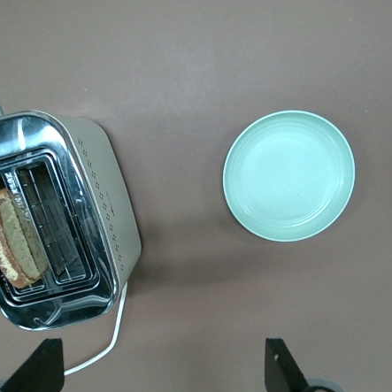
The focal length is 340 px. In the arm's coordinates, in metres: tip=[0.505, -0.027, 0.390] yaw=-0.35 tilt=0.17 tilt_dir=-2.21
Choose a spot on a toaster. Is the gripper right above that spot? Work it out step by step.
Toaster: at (109, 212)
Going straight down, the gripper lands at: (192, 192)
Offset right in the picture ≈ -0.098 m
Offset up in the picture ≈ 0.003 m
Picture right, in the arm's axes = (cos(yaw), sin(yaw)) = (cos(-0.35), sin(-0.35)) = (0.939, -0.343)
Picture up, in the arm's axes = (-sin(yaw), cos(yaw)) = (0.343, 0.939)
Move = offset right · picture right + offset up · picture up = -0.098 · (0.939, -0.343) + 0.003 · (0.343, 0.939) = (-0.091, 0.036) m
New position = tip + move = (0.505, -0.027) + (-0.091, 0.036) = (0.414, 0.009) m
Length of the move = √((-0.091)² + 0.036²) = 0.098 m
Lined up (within 0.02 m)? 0.098 ≥ 0.02, so no
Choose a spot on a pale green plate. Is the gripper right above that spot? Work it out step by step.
Pale green plate: at (288, 174)
Going straight down, the gripper lands at: (192, 192)
Offset right in the picture ≈ 0.152 m
Offset up in the picture ≈ 0.027 m
Picture right, in the arm's axes = (cos(yaw), sin(yaw)) = (cos(-0.35), sin(-0.35)) = (0.939, -0.343)
Picture up, in the arm's axes = (-sin(yaw), cos(yaw)) = (0.343, 0.939)
Move = offset right · picture right + offset up · picture up = 0.152 · (0.939, -0.343) + 0.027 · (0.343, 0.939) = (0.152, -0.027) m
New position = tip + move = (0.505, -0.027) + (0.152, -0.027) = (0.657, -0.054) m
Length of the move = √(0.152² + (-0.027)²) = 0.154 m
Lined up (within 0.02 m)? 0.154 ≥ 0.02, so no
